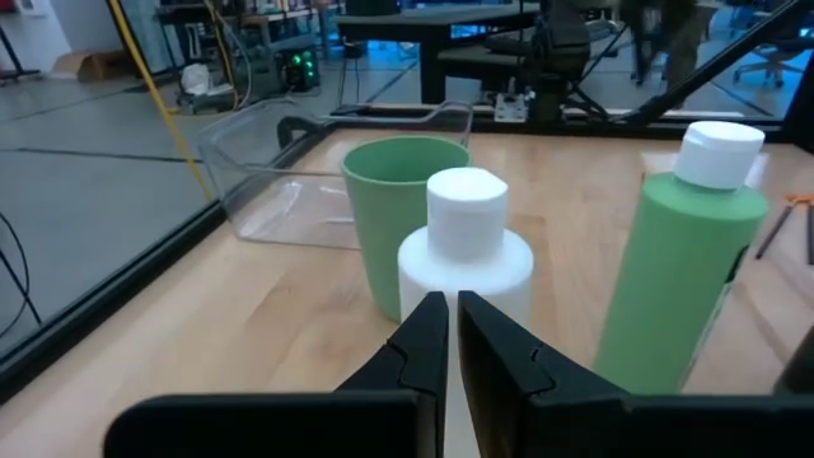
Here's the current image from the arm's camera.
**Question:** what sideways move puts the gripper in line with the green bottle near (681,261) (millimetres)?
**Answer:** Roughly 112 mm right for the green bottle near (681,261).

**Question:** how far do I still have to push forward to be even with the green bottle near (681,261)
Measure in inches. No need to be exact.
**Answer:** The green bottle near (681,261): 3 in.

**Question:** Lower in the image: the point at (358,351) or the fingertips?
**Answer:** In the image, the point at (358,351) appears lower than the fingertips.

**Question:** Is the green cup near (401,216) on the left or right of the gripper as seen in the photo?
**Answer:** Should be left.

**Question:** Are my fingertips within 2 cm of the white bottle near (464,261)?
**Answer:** No.

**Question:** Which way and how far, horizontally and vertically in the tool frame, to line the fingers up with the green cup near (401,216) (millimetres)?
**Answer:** The alignment correction needed for the green cup near (401,216) in gripper coordinates is 16 mm left and 21 mm down.

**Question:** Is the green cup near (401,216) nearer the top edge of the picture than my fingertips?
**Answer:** Yes.

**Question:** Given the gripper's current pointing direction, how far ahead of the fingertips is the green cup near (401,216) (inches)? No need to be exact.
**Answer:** 6 in from the fingertips.

